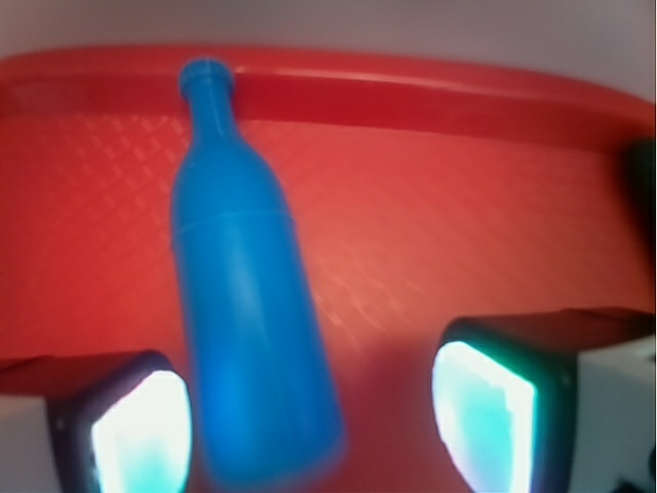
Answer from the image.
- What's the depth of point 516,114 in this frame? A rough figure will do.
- Around 4 inches.
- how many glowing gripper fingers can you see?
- there are two glowing gripper fingers.
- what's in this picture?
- a blue bottle-shaped object lies on a red tray, with two lit-up gripper fingers reaching in at the bottom.
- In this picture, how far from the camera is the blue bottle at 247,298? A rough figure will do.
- Around 3 inches.
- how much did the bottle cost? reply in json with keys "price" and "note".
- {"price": null, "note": "can't tell the price from the photo"}
